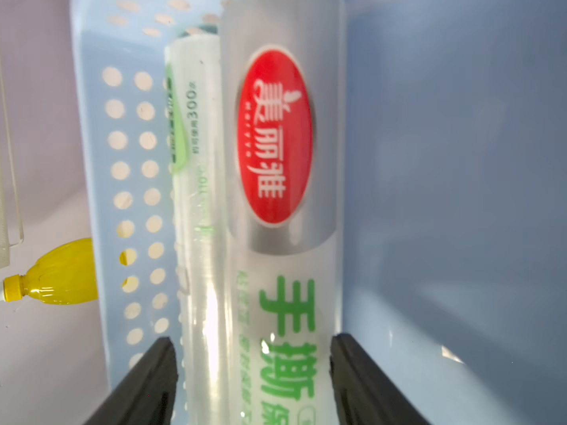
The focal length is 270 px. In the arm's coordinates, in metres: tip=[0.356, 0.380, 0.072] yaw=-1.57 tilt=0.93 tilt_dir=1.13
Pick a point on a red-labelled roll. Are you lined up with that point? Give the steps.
Red-labelled roll: at (283, 129)
Going straight down, the gripper lands at: (255, 349)
Offset right in the picture ≈ 0.005 m
Offset up in the picture ≈ 0.073 m
Picture right, in the arm's axes = (cos(yaw), sin(yaw)) = (cos(-1.57), sin(-1.57)) = (0.001, -1.000)
Picture up, in the arm's axes = (-sin(yaw), cos(yaw)) = (1.000, 0.001)
Move = offset right · picture right + offset up · picture up = 0.005 · (0.001, -1.000) + 0.073 · (1.000, 0.001) = (0.073, -0.005) m
Goal = tip + move = (0.356, 0.380) + (0.073, -0.005) = (0.429, 0.375) m
Distance to move = √(0.073² + (-0.005)²) = 0.073 m
Lined up (within 0.02 m)? 0.073 ≥ 0.02, so no
